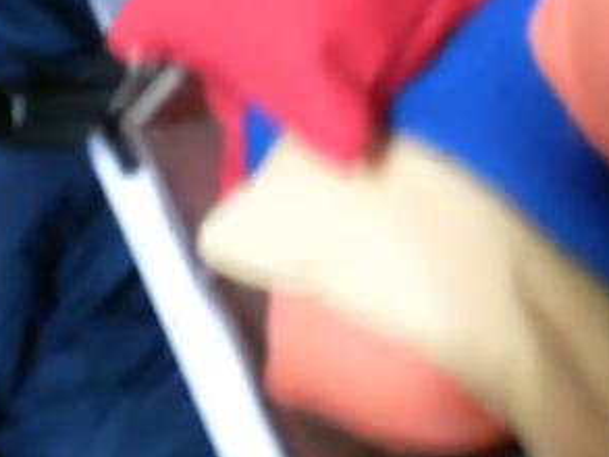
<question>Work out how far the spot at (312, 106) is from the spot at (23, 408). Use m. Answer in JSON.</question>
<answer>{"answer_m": 0.425}</answer>
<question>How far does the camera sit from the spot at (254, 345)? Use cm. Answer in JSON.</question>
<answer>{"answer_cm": 22.3}</answer>
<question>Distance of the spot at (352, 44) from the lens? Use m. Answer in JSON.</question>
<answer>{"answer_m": 0.134}</answer>
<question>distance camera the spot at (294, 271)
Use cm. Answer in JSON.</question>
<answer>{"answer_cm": 15.9}</answer>
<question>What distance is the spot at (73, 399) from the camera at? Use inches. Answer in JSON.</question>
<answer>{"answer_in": 18.7}</answer>
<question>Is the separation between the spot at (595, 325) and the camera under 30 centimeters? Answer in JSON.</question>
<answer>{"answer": true}</answer>
